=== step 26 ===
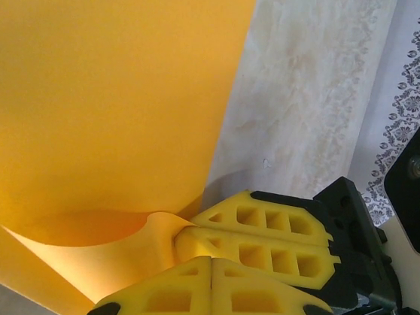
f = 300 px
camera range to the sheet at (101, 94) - 3.3 inches
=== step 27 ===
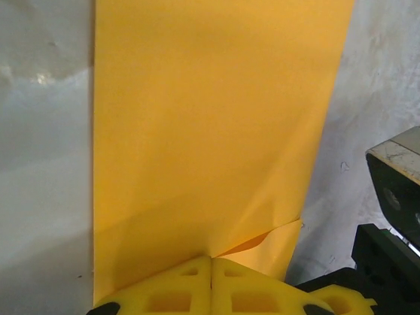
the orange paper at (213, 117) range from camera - 3.1 inches
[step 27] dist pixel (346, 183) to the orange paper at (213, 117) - 5.4 inches
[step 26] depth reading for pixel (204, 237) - 4.5 inches
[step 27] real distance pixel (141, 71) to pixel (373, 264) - 5.6 inches
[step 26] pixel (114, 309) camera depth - 2.4 inches
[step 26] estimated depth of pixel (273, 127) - 7.7 inches
